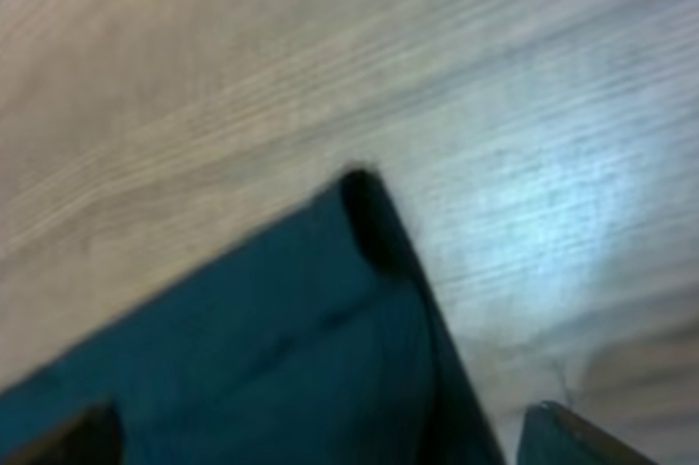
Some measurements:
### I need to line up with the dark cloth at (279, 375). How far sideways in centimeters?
1.7 cm to the left

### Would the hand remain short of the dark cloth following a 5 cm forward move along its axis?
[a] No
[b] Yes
[b]

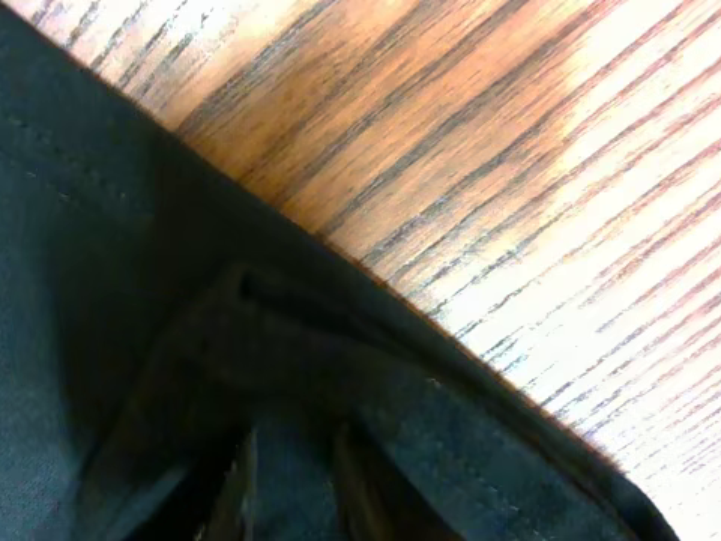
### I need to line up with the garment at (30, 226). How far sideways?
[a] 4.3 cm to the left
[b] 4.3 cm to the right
[a]

